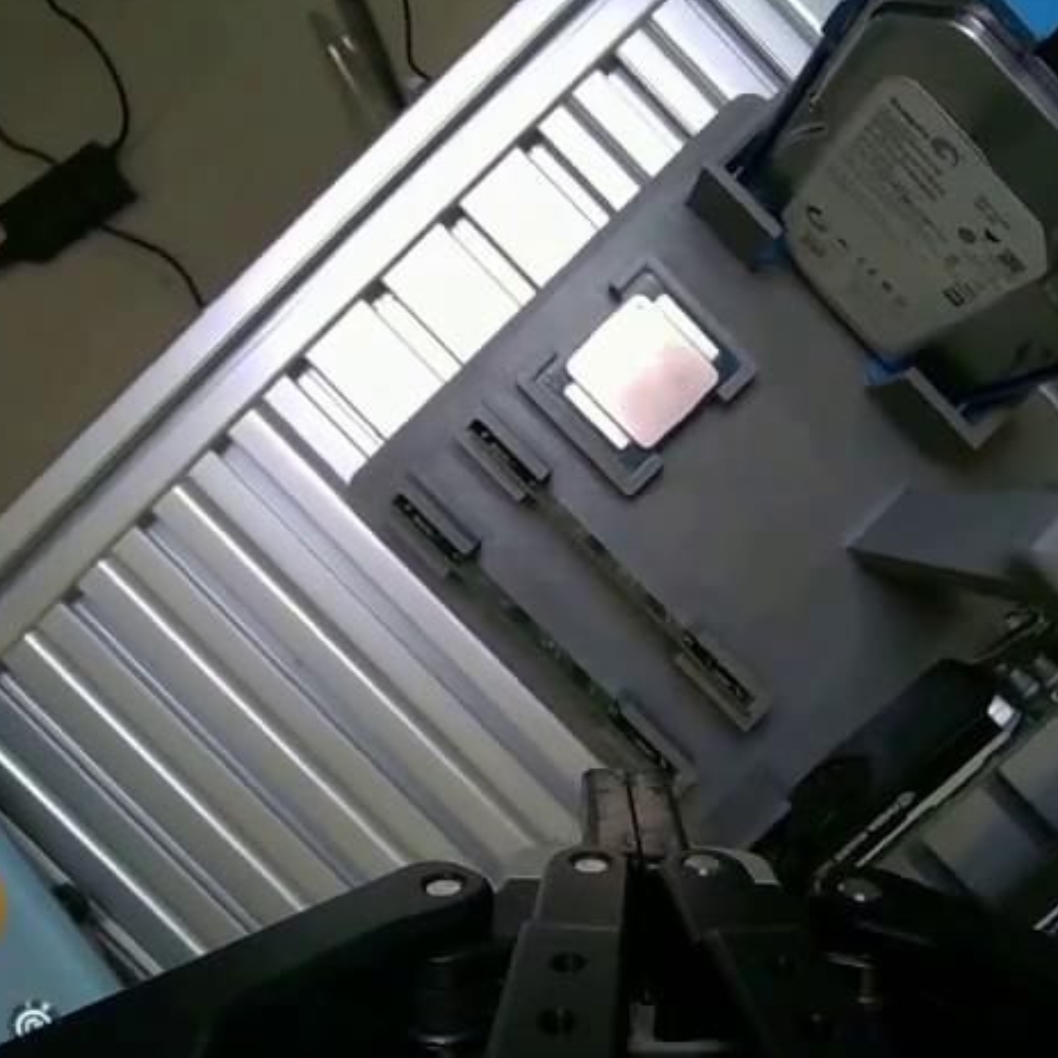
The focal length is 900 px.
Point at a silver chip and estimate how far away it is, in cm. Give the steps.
Location: (641, 372)
Endpoints: (600, 327), (687, 414)
Size in the image = √((687 − 600)² + (414 − 327)²) = 123 px
Physical size ≈ 4.2 cm
Depth = focal length × physical size / size in the image = 900 × 4.2 / 123 = 30.7 cm
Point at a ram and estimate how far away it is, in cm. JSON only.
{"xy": [612, 573], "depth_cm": 32.1}
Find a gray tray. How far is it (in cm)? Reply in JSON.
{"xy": [806, 509], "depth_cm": 32.4}
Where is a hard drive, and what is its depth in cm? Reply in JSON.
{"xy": [922, 199], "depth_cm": 22.6}
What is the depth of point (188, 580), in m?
0.336
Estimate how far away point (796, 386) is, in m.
0.323
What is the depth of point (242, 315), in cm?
32.8
